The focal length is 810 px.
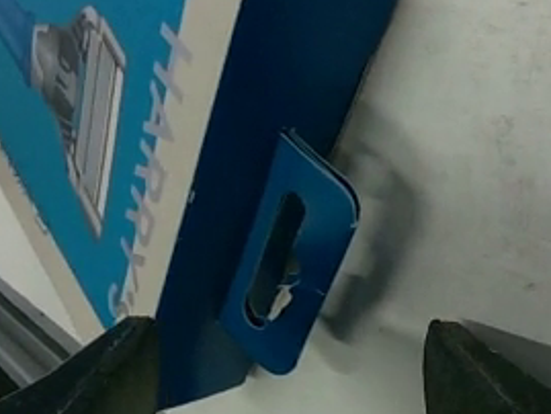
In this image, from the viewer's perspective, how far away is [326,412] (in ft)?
0.60

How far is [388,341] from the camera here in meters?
0.16

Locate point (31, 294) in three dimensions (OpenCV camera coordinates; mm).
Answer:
(-102, 37, 339)

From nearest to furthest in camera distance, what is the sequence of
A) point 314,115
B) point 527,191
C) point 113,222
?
1. point 527,191
2. point 314,115
3. point 113,222

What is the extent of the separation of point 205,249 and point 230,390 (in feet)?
0.23

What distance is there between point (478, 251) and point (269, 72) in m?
0.05

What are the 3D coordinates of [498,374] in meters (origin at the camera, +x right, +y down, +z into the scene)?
(0.031, 0.023, 0.110)

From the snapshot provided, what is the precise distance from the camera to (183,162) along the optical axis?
0.15 m

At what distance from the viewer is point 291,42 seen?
0.14 meters

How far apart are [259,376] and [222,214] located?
6.4 cm

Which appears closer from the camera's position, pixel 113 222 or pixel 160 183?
pixel 160 183

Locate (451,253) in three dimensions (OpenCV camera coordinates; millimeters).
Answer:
(32, 8, 145)

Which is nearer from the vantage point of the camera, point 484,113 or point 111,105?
point 484,113

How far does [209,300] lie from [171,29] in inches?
2.28

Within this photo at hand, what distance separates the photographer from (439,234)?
0.15 metres

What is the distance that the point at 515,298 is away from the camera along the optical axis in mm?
135

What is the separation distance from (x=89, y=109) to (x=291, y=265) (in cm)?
6.1

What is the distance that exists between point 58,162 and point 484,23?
4.55 inches

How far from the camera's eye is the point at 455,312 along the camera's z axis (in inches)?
5.77

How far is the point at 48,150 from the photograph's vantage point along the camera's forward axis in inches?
8.19

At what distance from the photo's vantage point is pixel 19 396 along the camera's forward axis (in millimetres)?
104

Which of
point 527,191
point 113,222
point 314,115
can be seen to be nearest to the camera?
point 527,191

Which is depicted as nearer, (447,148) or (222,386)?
(447,148)
